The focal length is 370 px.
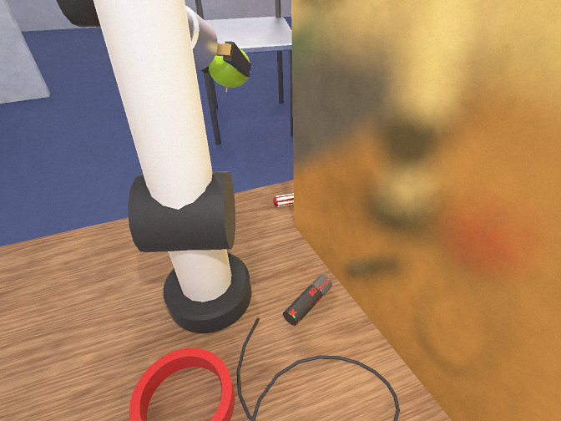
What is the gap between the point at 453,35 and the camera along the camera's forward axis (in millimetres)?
209

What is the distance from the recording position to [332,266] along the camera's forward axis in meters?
0.475

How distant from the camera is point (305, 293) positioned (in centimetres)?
43.8

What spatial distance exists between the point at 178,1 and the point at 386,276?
0.963 feet

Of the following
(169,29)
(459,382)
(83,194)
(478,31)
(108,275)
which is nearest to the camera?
(478,31)

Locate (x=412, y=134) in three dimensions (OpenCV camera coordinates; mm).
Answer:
(97, -55, 266)

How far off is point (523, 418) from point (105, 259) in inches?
19.50

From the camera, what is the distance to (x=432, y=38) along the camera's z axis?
0.222m

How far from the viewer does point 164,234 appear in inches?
13.19

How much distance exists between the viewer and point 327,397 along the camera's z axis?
14.55 inches

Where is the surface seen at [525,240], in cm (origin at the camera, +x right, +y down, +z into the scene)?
(14.5, 1.8, 21.1)

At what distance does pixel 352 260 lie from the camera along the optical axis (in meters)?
0.419

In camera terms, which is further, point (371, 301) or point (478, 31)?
point (371, 301)

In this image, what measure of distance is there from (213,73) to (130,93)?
0.420 m

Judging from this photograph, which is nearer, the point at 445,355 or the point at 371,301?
the point at 445,355

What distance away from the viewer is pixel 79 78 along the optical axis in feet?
8.219

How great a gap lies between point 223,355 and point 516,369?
280 mm
